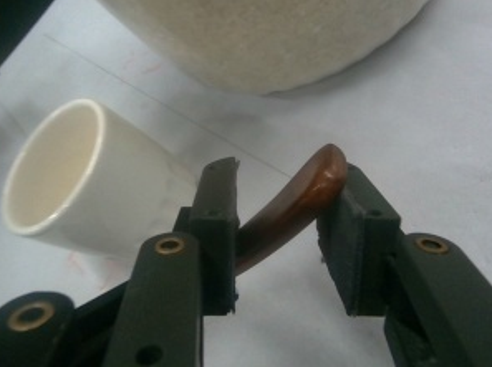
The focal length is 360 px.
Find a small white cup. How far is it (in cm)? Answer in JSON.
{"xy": [98, 189], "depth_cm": 13.6}
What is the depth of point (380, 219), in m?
0.07
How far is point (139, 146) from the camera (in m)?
0.16
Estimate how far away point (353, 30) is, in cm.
14.2
